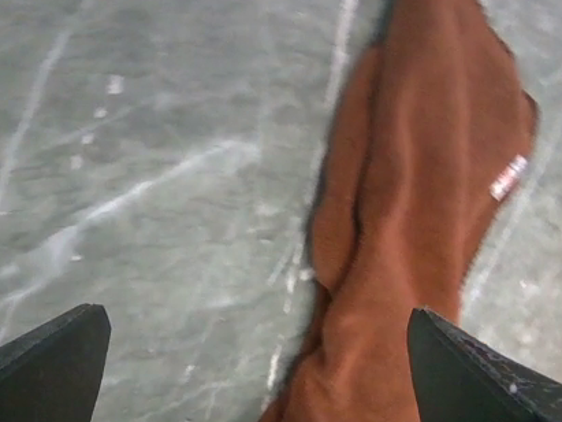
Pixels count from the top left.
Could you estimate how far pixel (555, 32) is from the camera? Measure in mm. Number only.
367

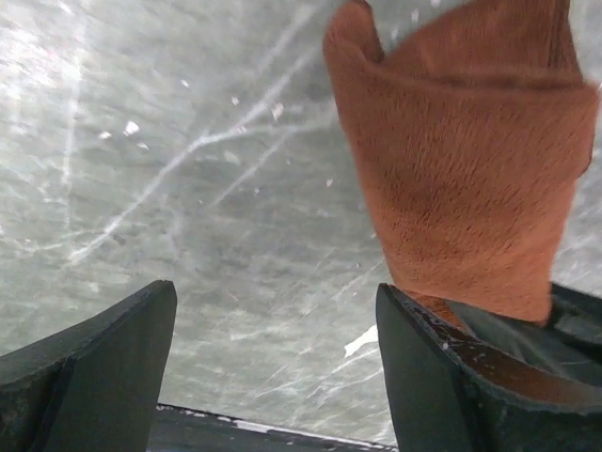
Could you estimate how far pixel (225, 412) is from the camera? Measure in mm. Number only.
367

